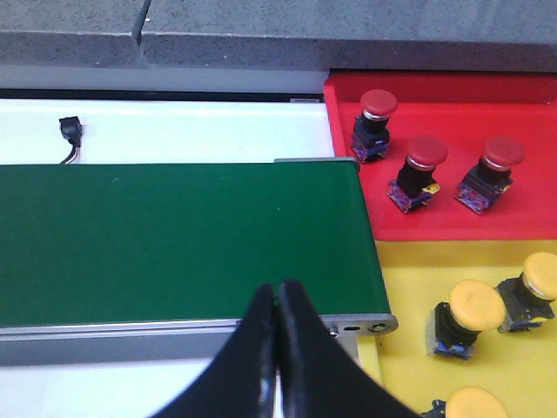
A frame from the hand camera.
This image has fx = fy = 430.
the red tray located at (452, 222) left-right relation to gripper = right
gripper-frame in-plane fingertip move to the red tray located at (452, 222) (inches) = right: 6.9 and down: 4.1
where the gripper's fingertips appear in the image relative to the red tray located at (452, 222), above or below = below
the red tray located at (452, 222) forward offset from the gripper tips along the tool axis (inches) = 12.0
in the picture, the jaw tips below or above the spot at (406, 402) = above
